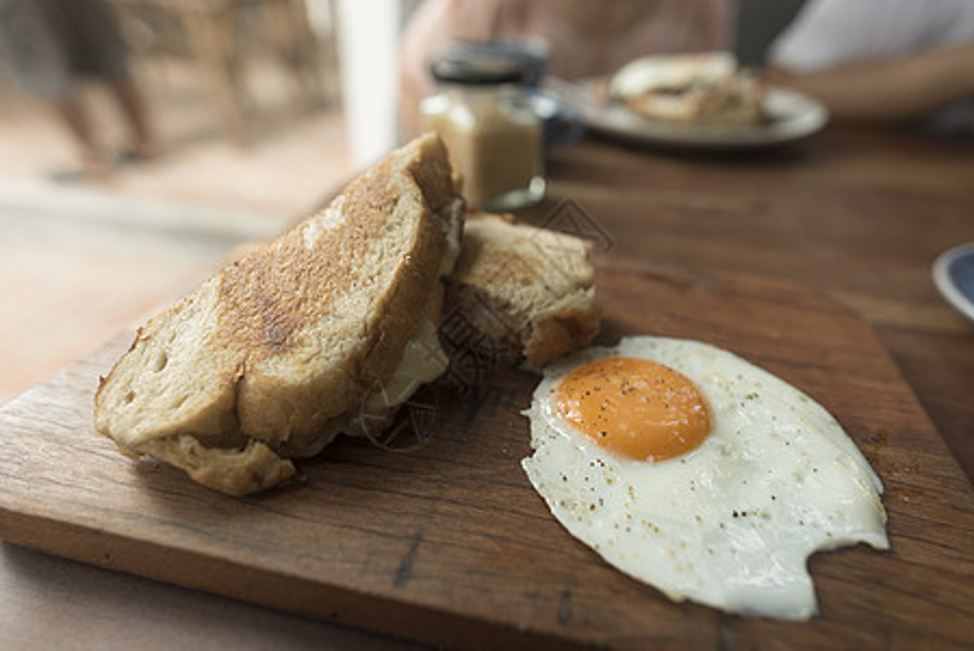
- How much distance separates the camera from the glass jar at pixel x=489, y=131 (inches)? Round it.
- Approximately 15 in.
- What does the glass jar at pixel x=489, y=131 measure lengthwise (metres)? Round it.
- Somewhere around 0.08 m.
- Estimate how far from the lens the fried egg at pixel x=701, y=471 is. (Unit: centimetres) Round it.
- It's about 24 cm away.
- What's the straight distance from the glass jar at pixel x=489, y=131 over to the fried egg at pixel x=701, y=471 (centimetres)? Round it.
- approx 21 cm
